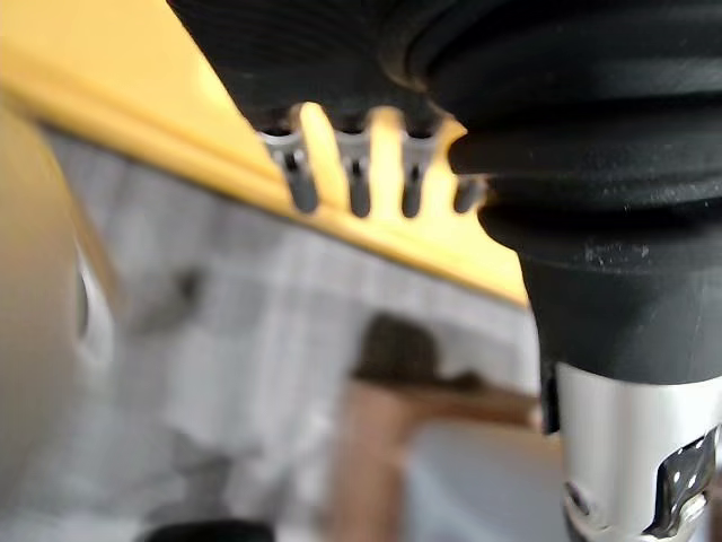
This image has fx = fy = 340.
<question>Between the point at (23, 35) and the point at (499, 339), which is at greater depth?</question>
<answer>the point at (499, 339)</answer>
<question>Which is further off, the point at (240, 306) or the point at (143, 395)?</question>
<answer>the point at (240, 306)</answer>
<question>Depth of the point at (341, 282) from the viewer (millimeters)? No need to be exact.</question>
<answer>621mm</answer>
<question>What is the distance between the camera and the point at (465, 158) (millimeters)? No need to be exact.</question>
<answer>68mm</answer>
